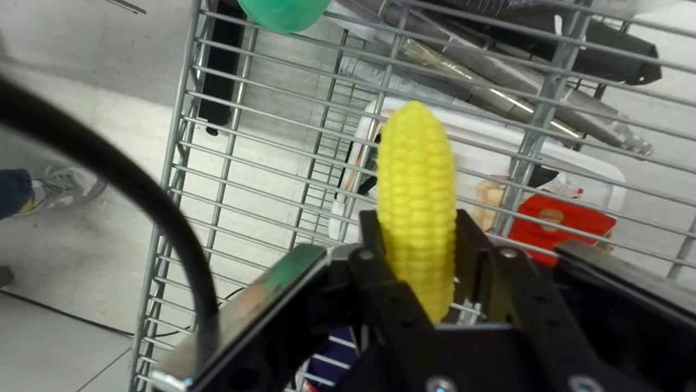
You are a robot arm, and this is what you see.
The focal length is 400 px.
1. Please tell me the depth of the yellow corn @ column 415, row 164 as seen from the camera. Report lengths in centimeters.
14.6
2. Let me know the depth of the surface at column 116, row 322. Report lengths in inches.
48.0
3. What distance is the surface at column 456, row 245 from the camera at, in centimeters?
16.0
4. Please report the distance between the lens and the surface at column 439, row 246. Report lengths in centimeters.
14.9
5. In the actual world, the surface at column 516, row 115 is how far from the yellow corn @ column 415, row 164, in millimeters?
680
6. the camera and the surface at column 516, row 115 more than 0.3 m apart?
yes
